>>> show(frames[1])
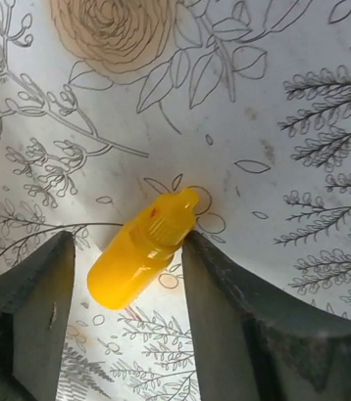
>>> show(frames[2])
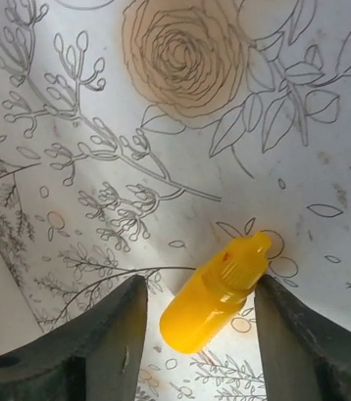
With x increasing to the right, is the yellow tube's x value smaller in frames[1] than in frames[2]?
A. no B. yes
B. yes

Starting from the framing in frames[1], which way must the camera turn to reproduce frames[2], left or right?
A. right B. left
B. left

